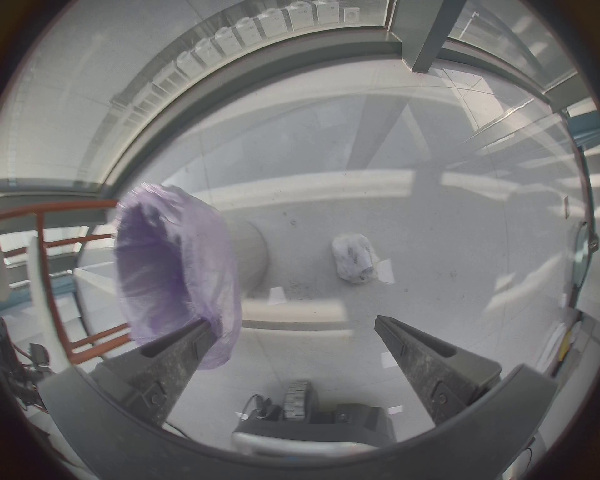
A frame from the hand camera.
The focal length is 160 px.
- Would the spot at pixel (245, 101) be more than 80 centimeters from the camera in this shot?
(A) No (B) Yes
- A
